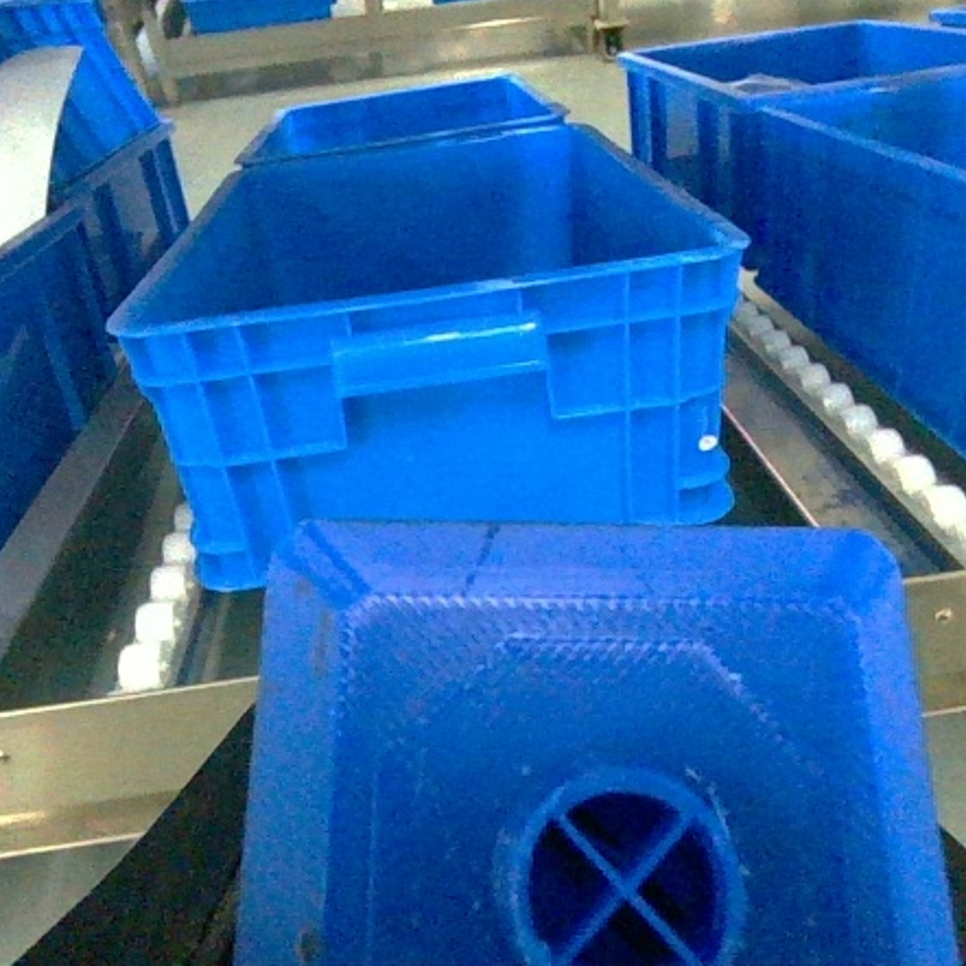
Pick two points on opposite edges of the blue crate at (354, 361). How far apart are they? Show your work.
Physical span ~ 29.4 cm
Endpoints: (146, 391), (730, 307)
Span in pixels = sqrt((730 - 146)**2 + (391 - 307)**2) = 590 px
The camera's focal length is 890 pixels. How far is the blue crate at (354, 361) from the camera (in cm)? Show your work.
Depth = focal length * physical span / span in pixels = 890 * 29.4 / 590 = 44.3 cm
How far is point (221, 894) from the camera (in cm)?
6.5
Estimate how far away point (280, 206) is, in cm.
80.6
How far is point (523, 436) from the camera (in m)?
0.464
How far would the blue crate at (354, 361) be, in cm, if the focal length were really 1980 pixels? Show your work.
Depth = focal length * physical span / span in pixels = 1980 * 29.4 / 590 = 98.7 cm
